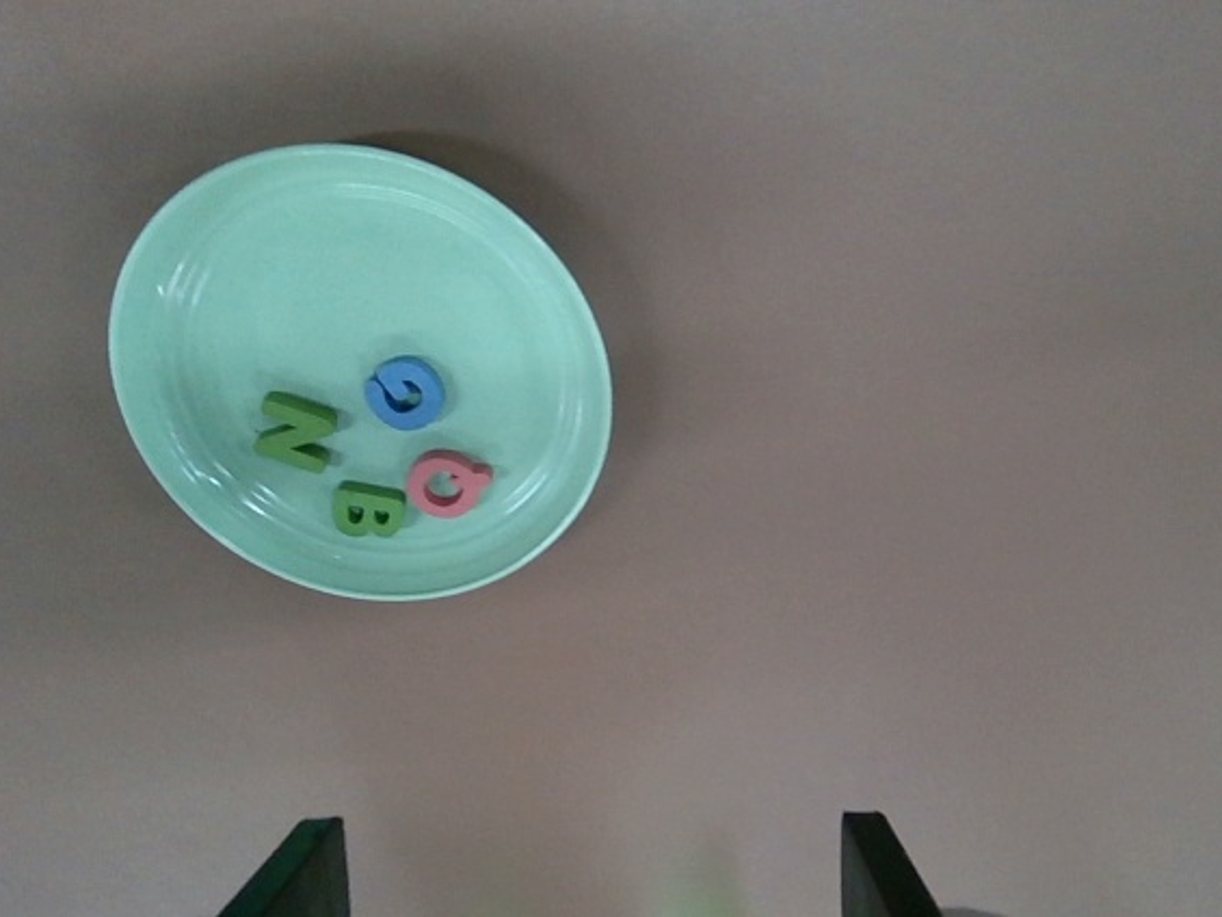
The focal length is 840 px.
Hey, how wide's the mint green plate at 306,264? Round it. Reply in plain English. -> The mint green plate at 306,264: about 20 centimeters.
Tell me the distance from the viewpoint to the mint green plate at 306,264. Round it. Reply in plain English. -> It's roughly 33 centimeters from the lens.
